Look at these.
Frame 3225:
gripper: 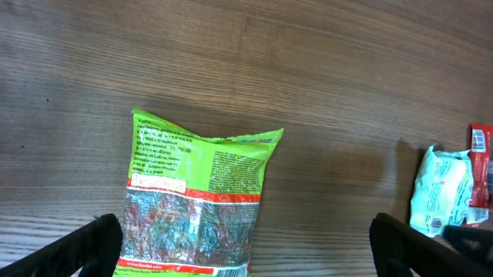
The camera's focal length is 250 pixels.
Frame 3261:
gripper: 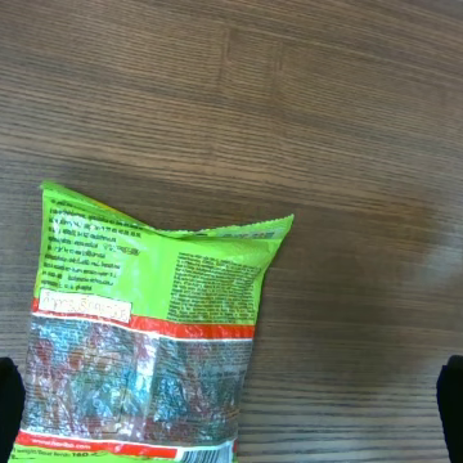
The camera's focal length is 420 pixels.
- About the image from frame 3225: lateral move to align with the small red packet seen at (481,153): right by 13.5 inches
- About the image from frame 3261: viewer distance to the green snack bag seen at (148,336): 9.1 inches
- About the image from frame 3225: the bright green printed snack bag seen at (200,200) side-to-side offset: left by 1.7 inches
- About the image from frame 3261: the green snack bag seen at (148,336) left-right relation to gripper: left
